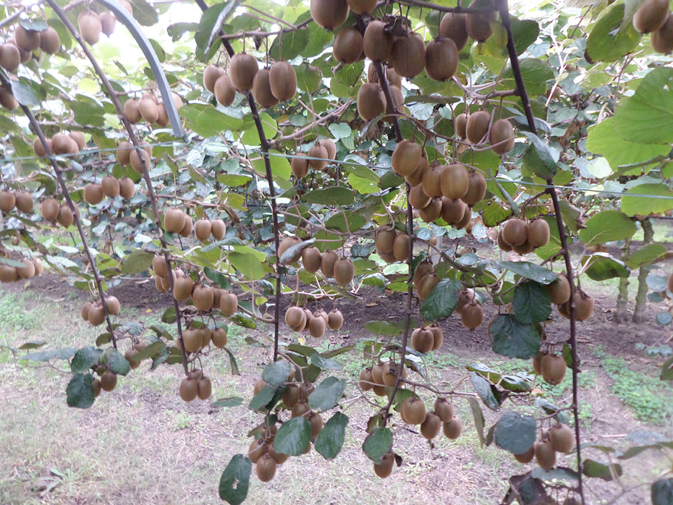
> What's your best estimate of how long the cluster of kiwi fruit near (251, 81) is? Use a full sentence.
The longest measurement of the cluster of kiwi fruit near (251, 81) is around 0.161 m.
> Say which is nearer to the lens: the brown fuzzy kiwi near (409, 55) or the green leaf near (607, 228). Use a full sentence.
Between the brown fuzzy kiwi near (409, 55) and the green leaf near (607, 228), the one that comes first in depth is the brown fuzzy kiwi.
